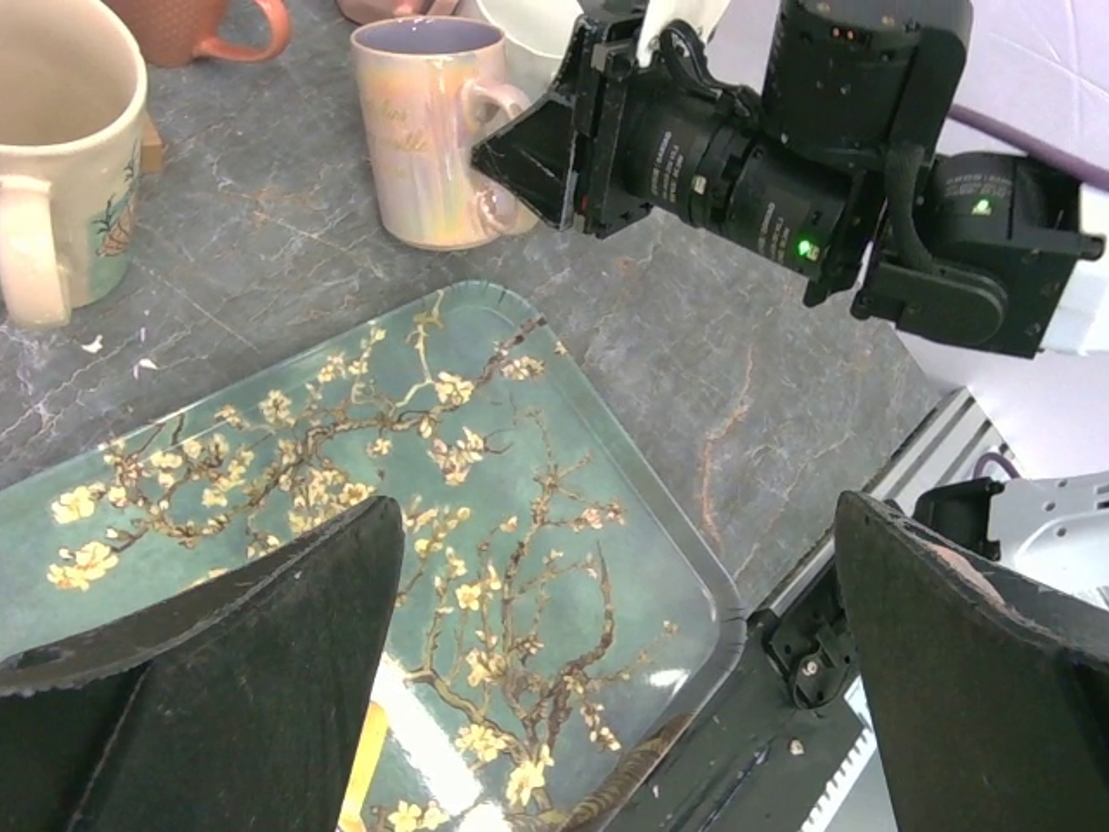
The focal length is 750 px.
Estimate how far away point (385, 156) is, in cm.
43.6
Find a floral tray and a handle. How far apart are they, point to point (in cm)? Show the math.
Floral tray: pixel (565, 640), depth ≈ 44.4 cm
Handle: pixel (33, 286), depth ≈ 27.3 cm
Gap across the image ≈ 25.7 cm
Depth gap = 44.4 − 27.3 = 17.1 cm
Straight-line distance = √(gap across the image² + depth gap²) = √(25.7² + 17.1²) = 30.9 cm
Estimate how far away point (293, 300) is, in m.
0.44
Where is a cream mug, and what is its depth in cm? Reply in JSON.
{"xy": [14, 77], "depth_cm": 32.6}
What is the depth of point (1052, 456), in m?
0.75
